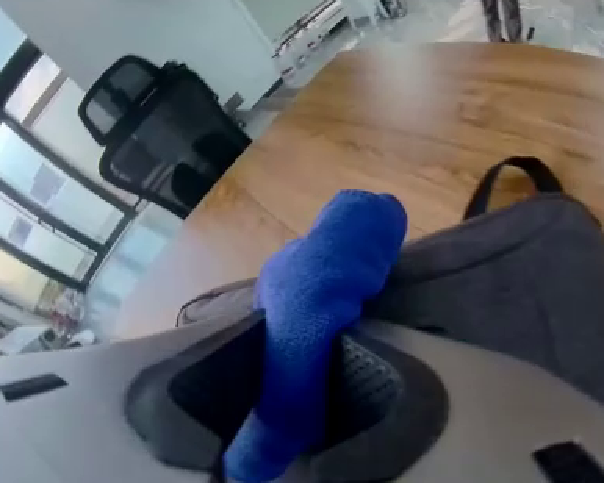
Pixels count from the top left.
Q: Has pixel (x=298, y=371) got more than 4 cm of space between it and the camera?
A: Yes
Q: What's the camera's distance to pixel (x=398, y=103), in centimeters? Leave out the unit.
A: 37.3
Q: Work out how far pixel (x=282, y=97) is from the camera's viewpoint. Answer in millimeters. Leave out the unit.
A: 2825
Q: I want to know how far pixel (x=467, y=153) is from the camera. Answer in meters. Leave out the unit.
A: 0.271
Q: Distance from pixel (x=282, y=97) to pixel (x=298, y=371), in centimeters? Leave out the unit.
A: 339.6
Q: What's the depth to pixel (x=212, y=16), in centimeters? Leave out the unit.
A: 220.9
